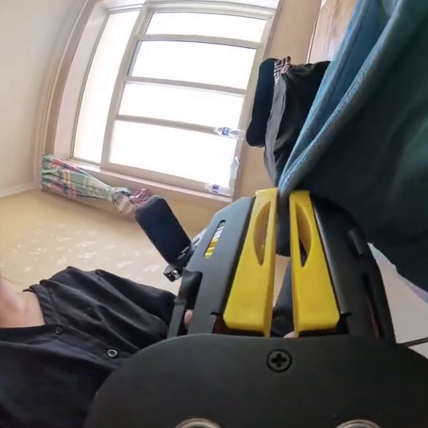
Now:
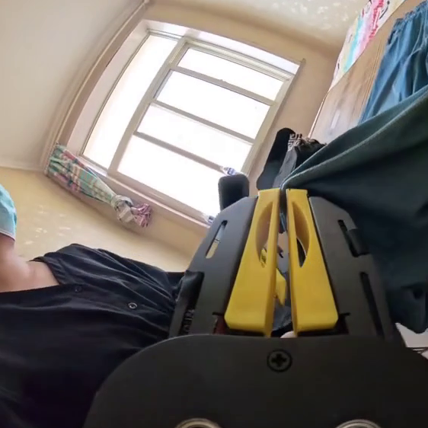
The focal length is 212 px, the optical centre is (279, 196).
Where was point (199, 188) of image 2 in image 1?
[196, 157]
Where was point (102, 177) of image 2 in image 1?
[94, 173]
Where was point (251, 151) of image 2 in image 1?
[245, 104]
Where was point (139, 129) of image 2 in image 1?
[120, 112]
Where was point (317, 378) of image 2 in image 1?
on the gripper
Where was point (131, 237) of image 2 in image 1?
[134, 228]
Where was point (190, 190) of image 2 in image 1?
[188, 162]
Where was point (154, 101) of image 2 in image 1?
[129, 78]
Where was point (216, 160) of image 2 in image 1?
[208, 122]
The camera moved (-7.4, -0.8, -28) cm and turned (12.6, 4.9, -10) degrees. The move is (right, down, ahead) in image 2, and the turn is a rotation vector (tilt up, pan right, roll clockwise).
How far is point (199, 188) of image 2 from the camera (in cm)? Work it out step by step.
Match in image 1: (196, 157)
Lens distortion: too large to triangulate
Depth by eye ≈ 230.9 cm
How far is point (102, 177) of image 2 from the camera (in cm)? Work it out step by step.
Match in image 1: (94, 173)
Lens distortion: too large to triangulate
Depth by eye ≈ 199.9 cm
